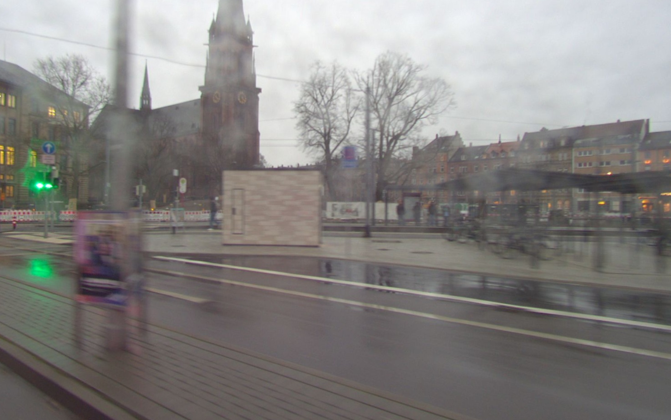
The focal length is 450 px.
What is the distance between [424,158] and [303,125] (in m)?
16.3

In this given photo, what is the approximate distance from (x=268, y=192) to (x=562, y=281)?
10154 millimetres

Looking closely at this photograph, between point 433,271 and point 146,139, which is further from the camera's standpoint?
point 146,139

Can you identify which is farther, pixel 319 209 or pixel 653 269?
pixel 319 209

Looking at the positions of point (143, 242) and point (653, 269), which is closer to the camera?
point (143, 242)

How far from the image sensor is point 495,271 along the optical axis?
11.1m

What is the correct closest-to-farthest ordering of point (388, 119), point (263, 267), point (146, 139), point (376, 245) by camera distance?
point (263, 267) < point (376, 245) < point (388, 119) < point (146, 139)

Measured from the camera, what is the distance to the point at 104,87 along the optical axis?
396 cm

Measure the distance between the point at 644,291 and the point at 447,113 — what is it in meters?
49.8

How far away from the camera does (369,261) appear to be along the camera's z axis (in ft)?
42.8

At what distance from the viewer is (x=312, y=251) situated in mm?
16541

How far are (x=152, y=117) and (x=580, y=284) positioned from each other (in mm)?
66467

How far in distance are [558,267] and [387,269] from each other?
4.82 metres

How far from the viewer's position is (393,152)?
191 ft

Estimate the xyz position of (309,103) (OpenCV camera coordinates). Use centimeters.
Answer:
(-373, -1493, 6479)

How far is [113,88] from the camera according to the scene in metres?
3.94

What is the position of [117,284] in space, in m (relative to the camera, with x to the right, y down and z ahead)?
(-15.91, 5.30, 31.94)

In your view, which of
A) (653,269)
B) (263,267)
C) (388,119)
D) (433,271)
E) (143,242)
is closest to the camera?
(143,242)

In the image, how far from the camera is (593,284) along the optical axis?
9.53m

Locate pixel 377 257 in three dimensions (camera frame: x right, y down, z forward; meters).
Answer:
(1.27, 1.42, 14.49)

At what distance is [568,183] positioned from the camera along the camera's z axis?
45.1 ft

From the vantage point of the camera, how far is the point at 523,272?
11147mm

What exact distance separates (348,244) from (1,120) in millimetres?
69496
